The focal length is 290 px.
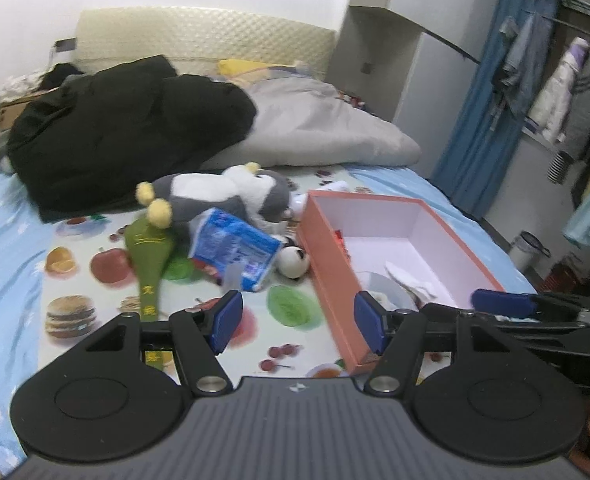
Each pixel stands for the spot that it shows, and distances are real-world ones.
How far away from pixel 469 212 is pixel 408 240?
74.89 inches

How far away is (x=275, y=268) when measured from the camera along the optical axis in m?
0.550

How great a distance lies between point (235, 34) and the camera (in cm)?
153.6

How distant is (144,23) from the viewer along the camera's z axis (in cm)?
126.9

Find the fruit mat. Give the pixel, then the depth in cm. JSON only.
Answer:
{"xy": [84, 265], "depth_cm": 42.7}

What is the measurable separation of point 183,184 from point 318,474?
1.803 feet

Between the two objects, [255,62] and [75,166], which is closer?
[75,166]

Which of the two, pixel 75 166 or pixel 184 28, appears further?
pixel 184 28

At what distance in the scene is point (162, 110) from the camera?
1.954ft

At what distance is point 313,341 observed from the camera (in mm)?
436

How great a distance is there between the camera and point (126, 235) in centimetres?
46.2

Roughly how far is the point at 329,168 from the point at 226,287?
624mm

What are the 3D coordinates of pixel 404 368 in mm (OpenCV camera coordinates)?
(28, 33, 67)

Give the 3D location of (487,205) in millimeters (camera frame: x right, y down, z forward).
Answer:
(1639, -276, 2098)

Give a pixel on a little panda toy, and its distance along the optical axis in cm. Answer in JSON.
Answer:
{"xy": [296, 261], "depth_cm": 50.0}

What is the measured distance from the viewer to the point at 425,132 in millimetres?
2080

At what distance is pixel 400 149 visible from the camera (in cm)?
108.5

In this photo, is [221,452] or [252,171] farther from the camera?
[252,171]

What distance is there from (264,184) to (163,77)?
442mm

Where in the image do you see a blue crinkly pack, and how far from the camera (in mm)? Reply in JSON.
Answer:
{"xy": [237, 249], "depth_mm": 485}
